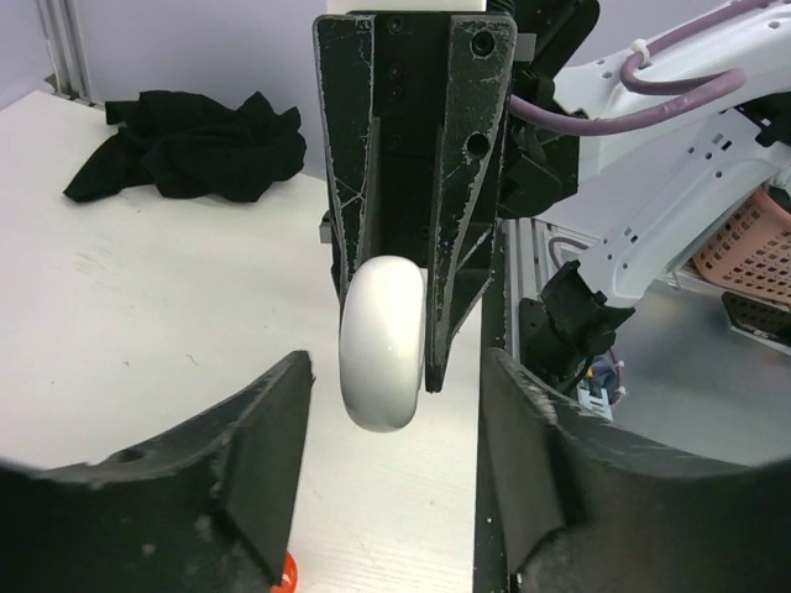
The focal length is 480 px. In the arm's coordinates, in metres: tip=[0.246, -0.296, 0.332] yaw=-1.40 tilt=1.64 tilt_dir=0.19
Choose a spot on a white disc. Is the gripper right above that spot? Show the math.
White disc: pixel (383, 324)
Where the gripper would land: (395, 357)
Error right in the picture ≈ -0.009 m
Error up in the picture ≈ -0.013 m (measured in the arm's xy plane; from this camera angle, the point appears above the landing spot)
Picture right, in the arm's axes = (cos(yaw), sin(yaw)) = (cos(-1.40), sin(-1.40)) = (0.170, -0.985)
Picture up, in the arm's axes = (-sin(yaw), cos(yaw)) = (0.985, 0.170)
Move = error right · picture right + error up · picture up = -0.009 · (0.170, -0.985) + (-0.013) · (0.985, 0.170) = (-0.014, 0.007) m
Target = tip + move = (0.246, -0.296) + (-0.014, 0.007) = (0.232, -0.289) m
Length of the move = √((-0.014)² + 0.007²) = 0.016 m
Lined up (within 0.02 m)? 0.016 < 0.02, so yes
